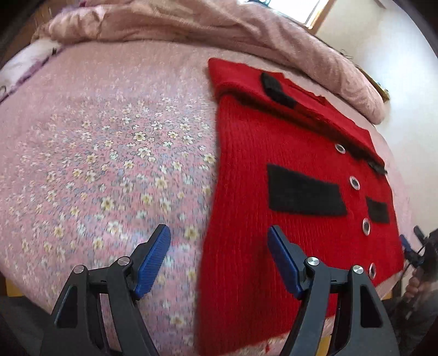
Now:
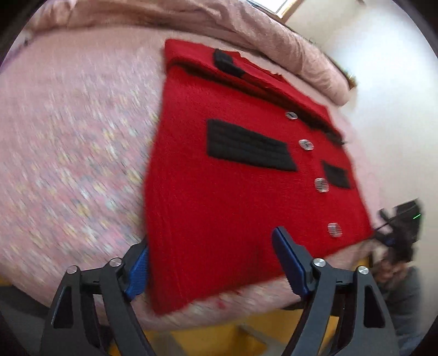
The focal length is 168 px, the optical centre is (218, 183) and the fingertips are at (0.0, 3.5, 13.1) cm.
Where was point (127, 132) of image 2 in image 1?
[180, 178]
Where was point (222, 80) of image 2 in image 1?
[273, 110]
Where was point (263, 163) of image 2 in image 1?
[318, 212]
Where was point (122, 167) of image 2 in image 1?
[178, 221]
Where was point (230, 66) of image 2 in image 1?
[281, 95]
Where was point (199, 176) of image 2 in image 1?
[260, 232]
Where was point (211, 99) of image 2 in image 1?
[265, 134]
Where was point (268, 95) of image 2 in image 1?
[319, 127]
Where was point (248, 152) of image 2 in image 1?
[305, 201]
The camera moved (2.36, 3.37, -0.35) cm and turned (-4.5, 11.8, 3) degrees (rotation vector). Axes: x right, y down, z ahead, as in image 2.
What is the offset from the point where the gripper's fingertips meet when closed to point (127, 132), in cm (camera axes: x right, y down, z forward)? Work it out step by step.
In image 1: (180, 178)
Lens distortion: too large to triangulate
Estimated depth ≈ 13.1 cm
Right of the camera ≈ -8.3 cm
Down from the camera ≈ -4.6 cm
Offset = (right, down, depth) − fingertips = (-8.3, -4.6, 13.1) − (0.0, 3.5, 13.1) = (-8.3, -8.1, 0.0) cm
Between the fingers? no
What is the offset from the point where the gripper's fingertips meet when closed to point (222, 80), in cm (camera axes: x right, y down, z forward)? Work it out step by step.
In image 1: (273, 110)
Lens distortion: too large to triangulate
Estimated depth ≈ 21.5 cm
Right of the camera ≈ 0.6 cm
Down from the camera ≈ -15.3 cm
Offset = (right, down, depth) − fingertips = (0.6, -15.3, 21.5) − (0.0, 3.5, 13.1) = (0.6, -18.8, 8.4) cm
Between the fingers? no
